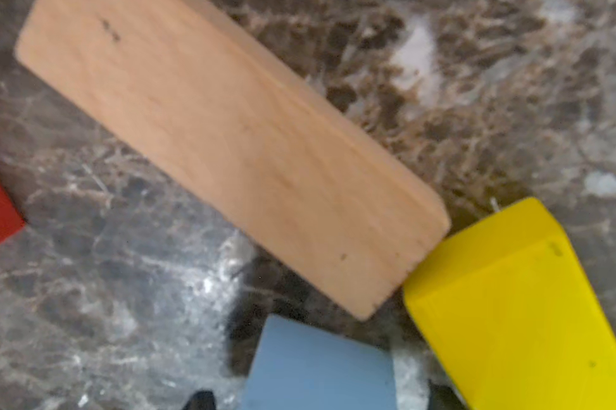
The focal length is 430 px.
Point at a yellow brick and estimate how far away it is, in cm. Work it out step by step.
Pixel: (499, 296)
Opposite edges: (468, 406), (613, 334)
Span in pixels = √((613 - 468)² + (406 - 334)²) = 162 px
Real span ≈ 2.9 cm
Distance = focal length × real span / span in pixels = 430 × 2.9 / 162 = 7.7 cm
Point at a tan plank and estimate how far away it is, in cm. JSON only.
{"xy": [128, 40], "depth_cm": 6.8}
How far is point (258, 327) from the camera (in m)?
0.100
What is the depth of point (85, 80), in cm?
7.1
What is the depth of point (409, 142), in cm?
8.4
